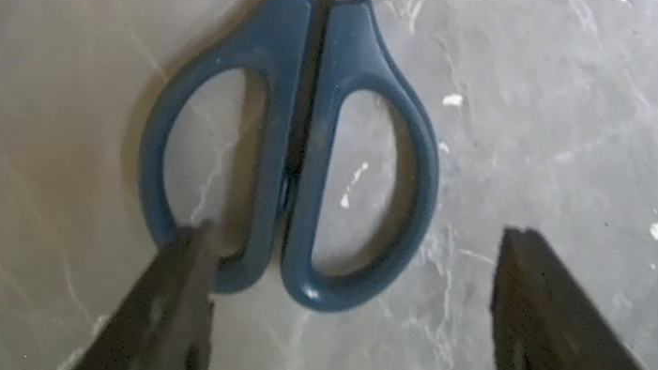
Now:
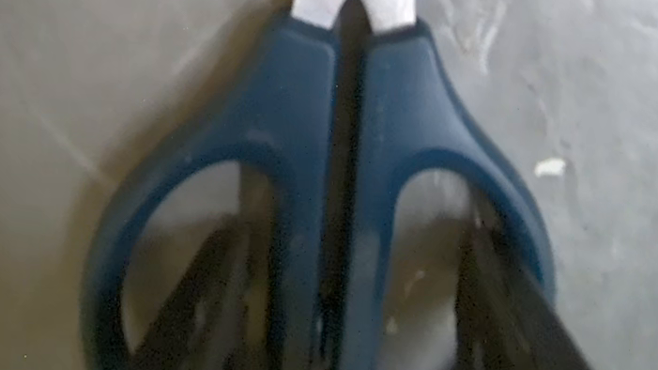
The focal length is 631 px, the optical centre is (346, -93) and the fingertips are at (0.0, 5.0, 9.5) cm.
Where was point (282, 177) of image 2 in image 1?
[271, 83]
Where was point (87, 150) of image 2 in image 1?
[157, 58]
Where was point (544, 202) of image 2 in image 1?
[443, 122]
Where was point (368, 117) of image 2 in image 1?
[327, 49]
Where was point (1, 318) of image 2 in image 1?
[91, 168]
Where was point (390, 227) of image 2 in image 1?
[336, 122]
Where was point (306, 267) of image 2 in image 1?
[279, 145]
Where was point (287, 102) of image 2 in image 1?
[279, 34]
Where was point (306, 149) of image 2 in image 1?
[288, 66]
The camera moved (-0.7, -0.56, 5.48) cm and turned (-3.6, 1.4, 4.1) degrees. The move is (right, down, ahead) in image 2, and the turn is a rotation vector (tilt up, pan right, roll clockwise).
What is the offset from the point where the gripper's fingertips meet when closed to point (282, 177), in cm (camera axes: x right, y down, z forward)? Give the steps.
In image 1: (271, 83)
Lens distortion: small
Without the rotation = (271, 83) rotated by (3.6, -1.4, -4.1) degrees = (268, 47)
Shift in y = 47 - 177 = -130 px
Pixels from centre = 47 - (-93) = 140 px
Depth = (focal length * move down - pixels from centre * move ahead) / shift = (631 * (-0.56) - 140 * 5.48) / (-130) = (-353.36 - 767.2) / (-130) = -1120.56 / (-130) = 8.6 cm
Right of the camera ≈ -0.9 cm
Down from the camera ≈ 3.5 cm
Offset = (right, down, depth) - fingertips = (-0.9, 3.5, 8.6) - (0.0, 5.0, 9.5) = (-0.9, -1.5, -0.9) cm
Is that point where the fingertips would close? no
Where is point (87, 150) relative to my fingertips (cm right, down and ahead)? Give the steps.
In image 1: (157, 58)
Lens distortion: small
Without the rotation = (157, 58) rotated by (3.6, -1.4, -4.1) degrees = (153, 31)
Shift in y = 31 - 150 = -119 px
Pixels from centre = 31 - (-93) = 124 px
Depth = (focal length * move down - pixels from centre * move ahead) / shift = (631 * (-0.56) - 124 * 5.48) / (-119) = (-353.36 - 679.52) / (-119) = -1032.88 / (-119) = 8.7 cm
Right of the camera ≈ -3.6 cm
Down from the camera ≈ 3.1 cm
Offset = (right, down, depth) - fingertips = (-3.6, 3.1, 8.7) - (0.0, 5.0, 9.5) = (-3.6, -1.9, -0.8) cm
Is that point where the fingertips would close? no
